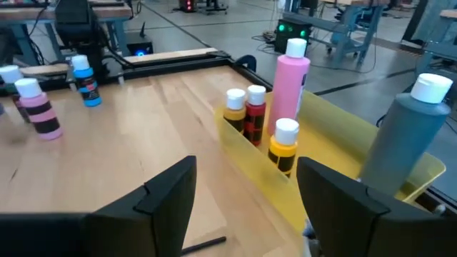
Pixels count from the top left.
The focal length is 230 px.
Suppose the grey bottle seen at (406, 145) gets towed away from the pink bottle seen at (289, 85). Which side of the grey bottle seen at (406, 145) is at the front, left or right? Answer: right
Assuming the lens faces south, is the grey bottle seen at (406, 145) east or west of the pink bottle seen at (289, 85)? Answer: west
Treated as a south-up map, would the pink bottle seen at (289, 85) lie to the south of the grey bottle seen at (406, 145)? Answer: yes
